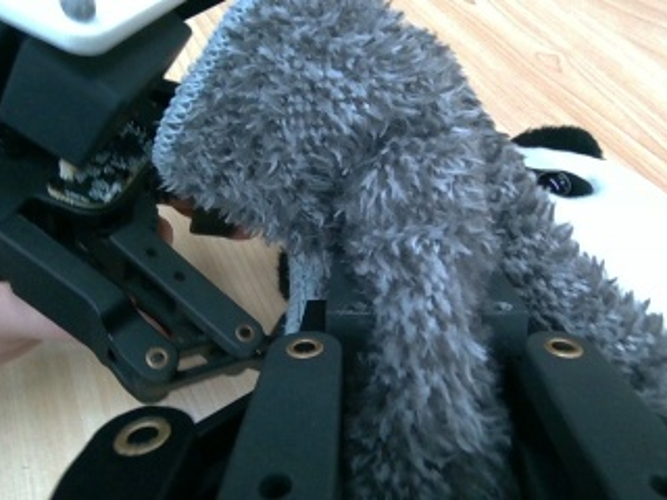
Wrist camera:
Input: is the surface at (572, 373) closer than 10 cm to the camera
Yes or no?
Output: yes
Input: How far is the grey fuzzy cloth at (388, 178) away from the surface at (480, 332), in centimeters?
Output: about 3 cm
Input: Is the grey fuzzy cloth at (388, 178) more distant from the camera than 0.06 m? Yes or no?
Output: yes
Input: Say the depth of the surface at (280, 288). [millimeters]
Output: about 239 mm
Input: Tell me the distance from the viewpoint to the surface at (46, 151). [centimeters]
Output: about 14 cm
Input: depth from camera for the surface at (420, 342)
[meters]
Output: about 0.07 m
